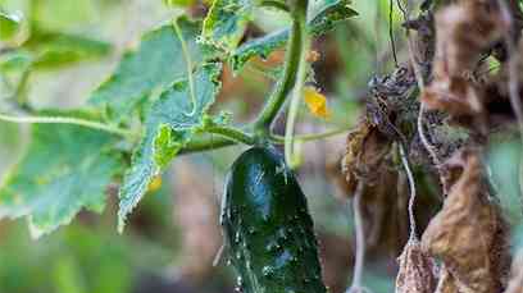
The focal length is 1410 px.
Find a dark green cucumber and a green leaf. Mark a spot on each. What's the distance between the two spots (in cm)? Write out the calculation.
Dark green cucumber: pixel (278, 270), depth ≈ 57.2 cm
Green leaf: pixel (167, 133), depth ≈ 54.8 cm
Difference across the image ≈ 7.0 cm
Depth difference = 57.2 - 54.8 = 2.4 cm
Distance = √(difference across the image² + depth difference²) = √(7.0² + 2.4²) = 7.4 cm
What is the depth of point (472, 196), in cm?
50.4
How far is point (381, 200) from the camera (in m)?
0.68
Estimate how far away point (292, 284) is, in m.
0.57
